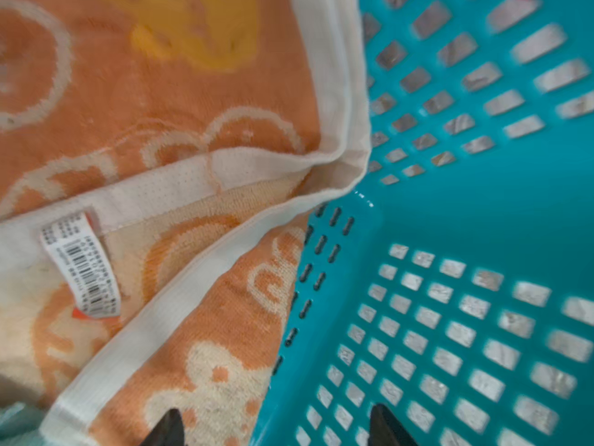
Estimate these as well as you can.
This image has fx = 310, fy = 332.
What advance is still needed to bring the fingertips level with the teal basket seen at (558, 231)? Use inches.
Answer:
~1.2 inches.
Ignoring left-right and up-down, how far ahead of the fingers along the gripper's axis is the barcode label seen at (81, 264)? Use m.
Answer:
~0.025 meters.
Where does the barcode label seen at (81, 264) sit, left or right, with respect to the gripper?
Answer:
Left.
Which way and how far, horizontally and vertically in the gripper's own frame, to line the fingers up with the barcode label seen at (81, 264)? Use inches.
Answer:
Left 2.4 inches / up 1.5 inches.
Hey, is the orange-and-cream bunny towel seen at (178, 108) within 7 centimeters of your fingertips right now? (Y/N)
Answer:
N.
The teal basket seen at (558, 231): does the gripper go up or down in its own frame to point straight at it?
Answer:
Up.
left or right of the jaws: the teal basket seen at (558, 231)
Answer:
Right.
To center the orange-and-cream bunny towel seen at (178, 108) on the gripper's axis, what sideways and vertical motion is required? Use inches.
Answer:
Left 1.3 inches / up 3.1 inches.
